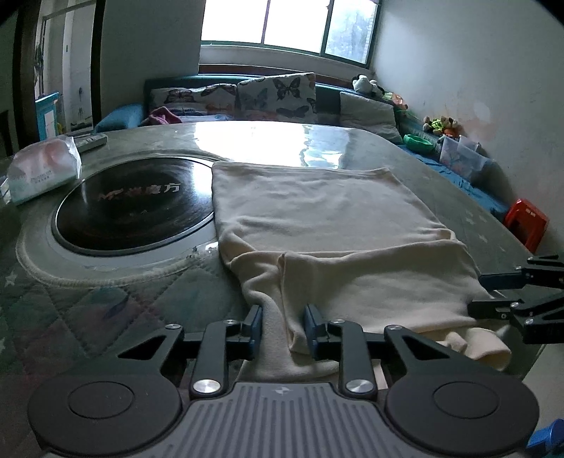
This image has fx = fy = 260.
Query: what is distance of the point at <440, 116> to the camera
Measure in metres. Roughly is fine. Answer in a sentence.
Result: Along the camera's viewing axis, the point at <440, 116> is 1.81m out.
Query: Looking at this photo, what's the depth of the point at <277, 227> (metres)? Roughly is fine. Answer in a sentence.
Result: The camera is separated from the point at <277, 227> by 0.23m.
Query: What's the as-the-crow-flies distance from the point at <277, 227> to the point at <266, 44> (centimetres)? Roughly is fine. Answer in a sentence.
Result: Measured point to point, the point at <277, 227> and the point at <266, 44> are 268cm apart.
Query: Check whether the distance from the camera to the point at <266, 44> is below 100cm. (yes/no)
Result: No
